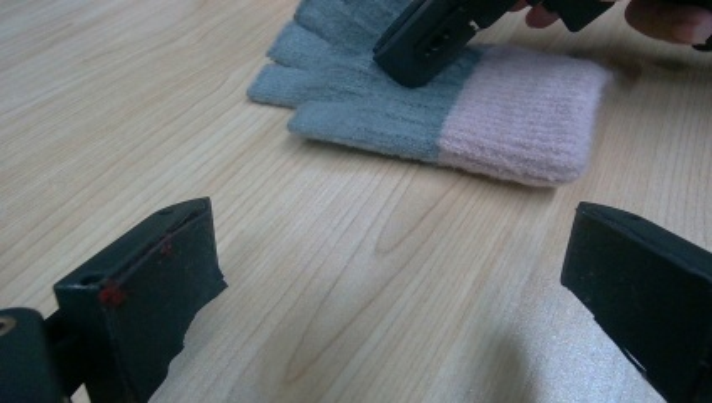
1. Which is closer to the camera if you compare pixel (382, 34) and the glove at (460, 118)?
The glove at (460, 118).
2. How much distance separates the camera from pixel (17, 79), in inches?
8.5 in.
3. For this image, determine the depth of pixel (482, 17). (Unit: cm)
13.9 cm.
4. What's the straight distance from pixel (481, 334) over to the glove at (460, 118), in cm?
8.2 cm.
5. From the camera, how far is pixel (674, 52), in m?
0.192 m.
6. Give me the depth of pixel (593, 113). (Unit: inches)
5.4 in.
